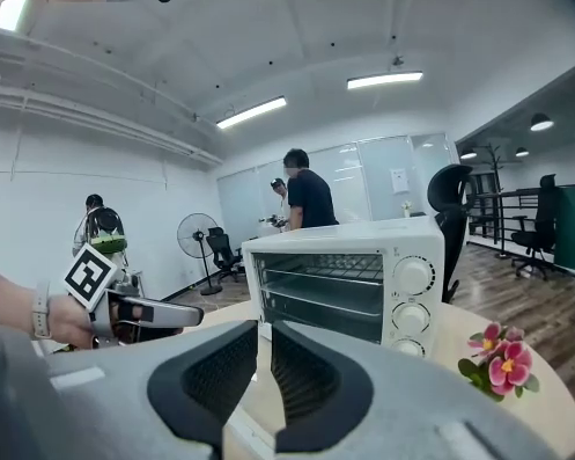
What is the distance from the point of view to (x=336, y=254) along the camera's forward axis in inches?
11.18

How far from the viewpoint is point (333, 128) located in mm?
3374

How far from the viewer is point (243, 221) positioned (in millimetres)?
4023

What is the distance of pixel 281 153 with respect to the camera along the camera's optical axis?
3684 millimetres

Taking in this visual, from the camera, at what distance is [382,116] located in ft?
10.17

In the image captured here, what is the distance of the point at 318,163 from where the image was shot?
3546 millimetres

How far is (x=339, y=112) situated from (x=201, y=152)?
3.02m

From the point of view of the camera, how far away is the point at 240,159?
3933 millimetres

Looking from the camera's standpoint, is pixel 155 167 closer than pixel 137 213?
No

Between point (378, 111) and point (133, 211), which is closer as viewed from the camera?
point (133, 211)

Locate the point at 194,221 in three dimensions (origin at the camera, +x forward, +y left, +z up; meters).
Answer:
(2.913, 1.679, 0.158)

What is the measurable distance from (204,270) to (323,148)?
364.7cm

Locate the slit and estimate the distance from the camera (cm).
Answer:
(264, 343), 40.2 cm

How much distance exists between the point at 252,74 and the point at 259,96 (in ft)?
1.63

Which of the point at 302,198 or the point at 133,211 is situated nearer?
the point at 302,198

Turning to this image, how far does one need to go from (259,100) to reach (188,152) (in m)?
1.79

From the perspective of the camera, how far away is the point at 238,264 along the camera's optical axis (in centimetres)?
355.6

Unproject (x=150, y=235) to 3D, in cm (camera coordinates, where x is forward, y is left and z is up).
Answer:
(245.9, 231.6, -8.5)
